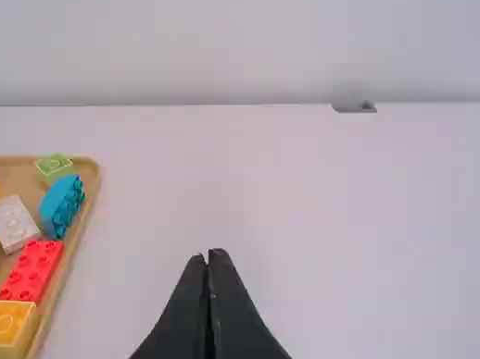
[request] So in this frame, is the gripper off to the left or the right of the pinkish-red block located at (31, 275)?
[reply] right
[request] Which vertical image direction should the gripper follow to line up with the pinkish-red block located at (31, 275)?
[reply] down
